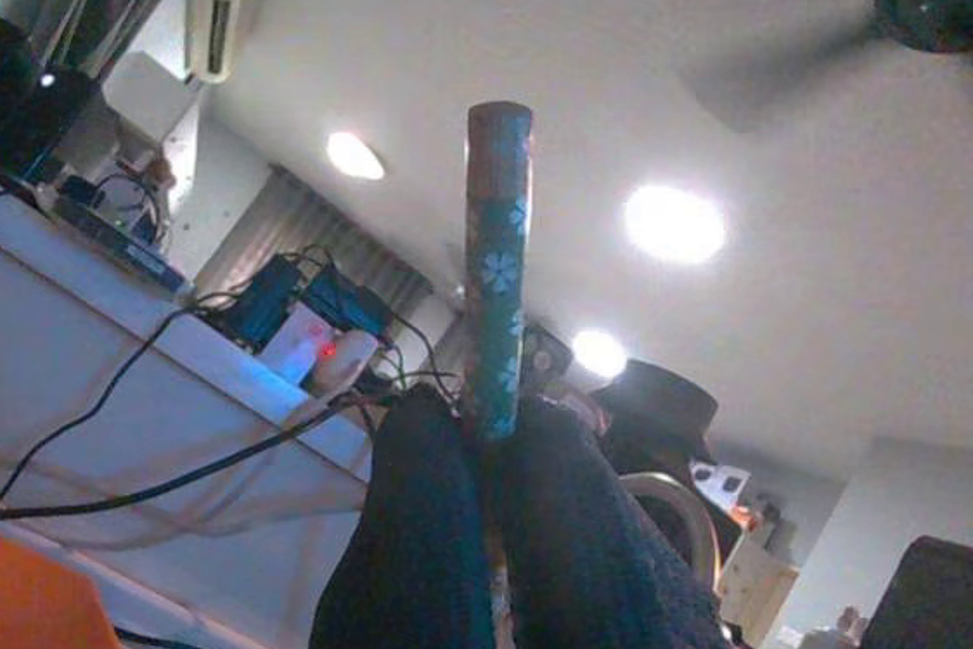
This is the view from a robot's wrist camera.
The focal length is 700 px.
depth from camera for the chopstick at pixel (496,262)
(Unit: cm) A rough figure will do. 8 cm
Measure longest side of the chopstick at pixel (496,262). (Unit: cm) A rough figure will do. 4 cm
